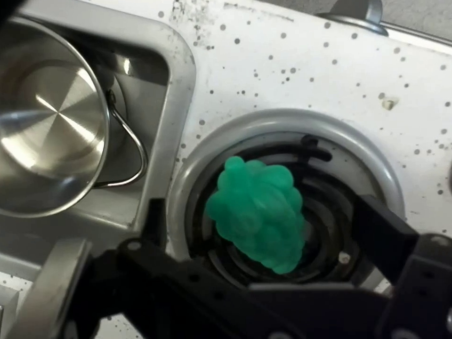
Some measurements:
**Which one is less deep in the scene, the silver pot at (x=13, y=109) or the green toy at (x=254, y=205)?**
It looks like the green toy is nearer.

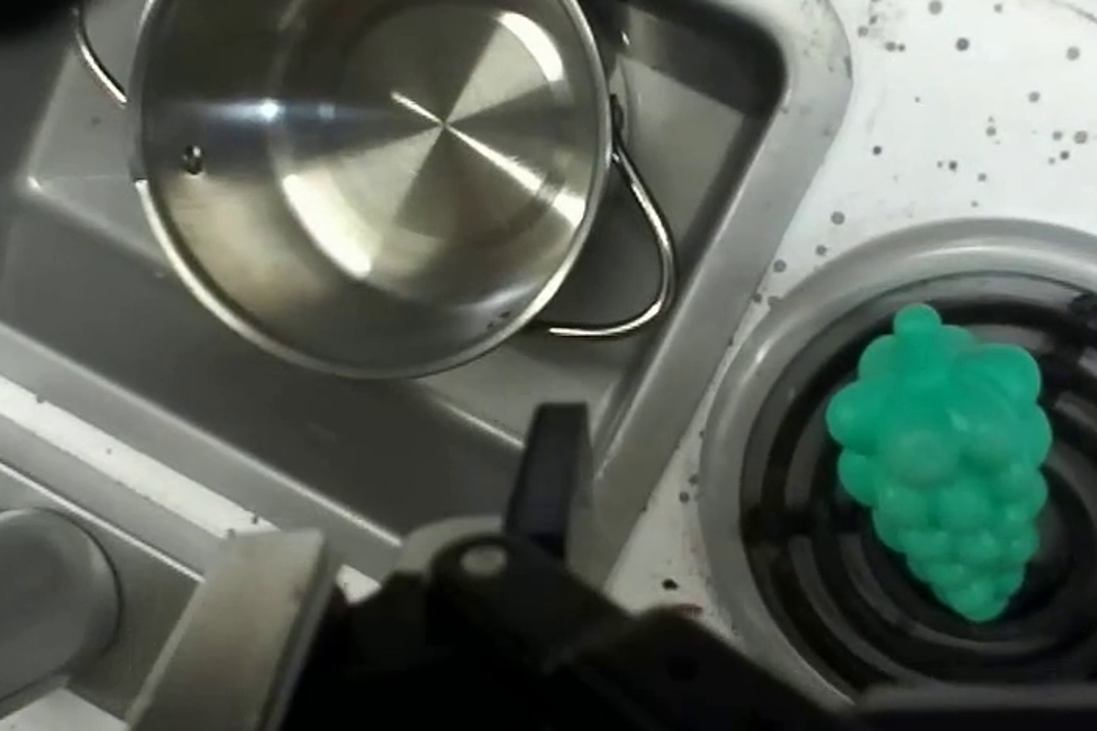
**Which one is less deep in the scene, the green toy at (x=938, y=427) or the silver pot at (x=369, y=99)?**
It looks like the green toy is nearer.

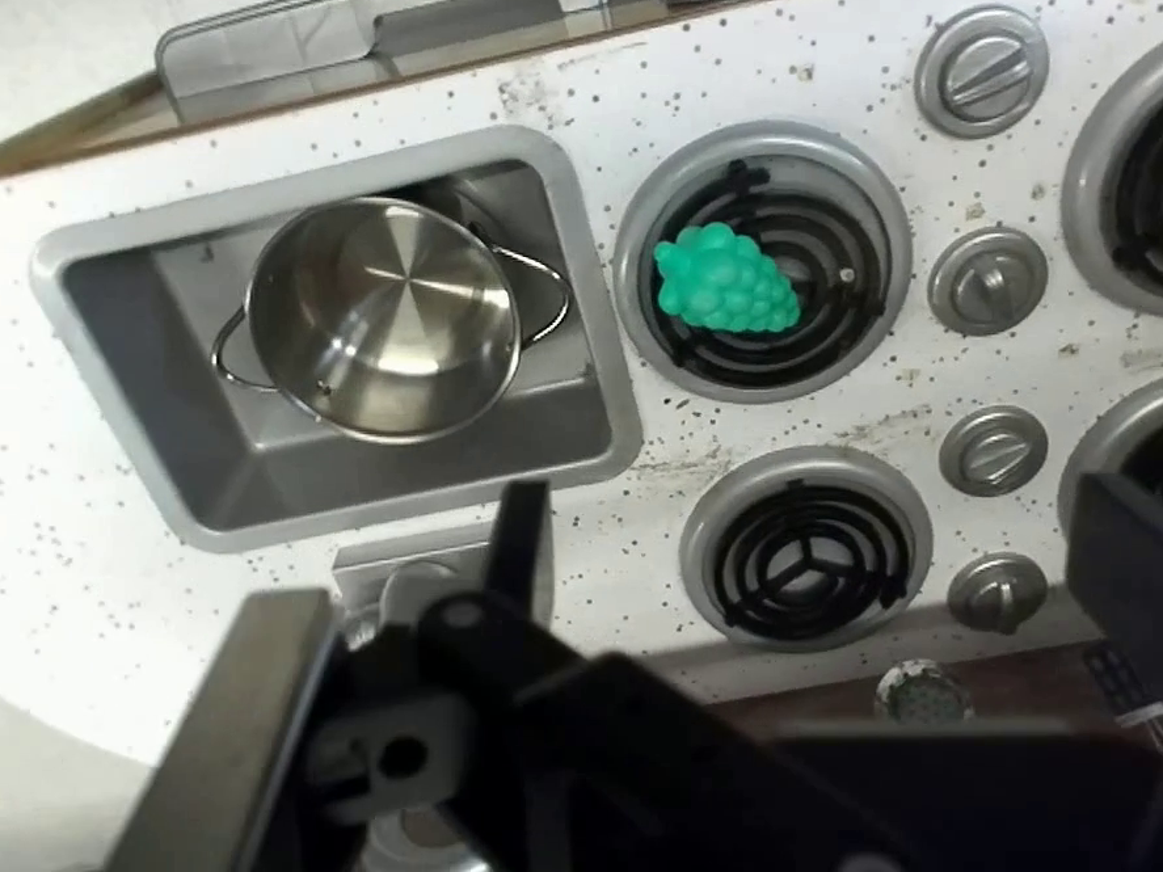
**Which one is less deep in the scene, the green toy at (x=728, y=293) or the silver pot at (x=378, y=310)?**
It looks like the green toy is nearer.

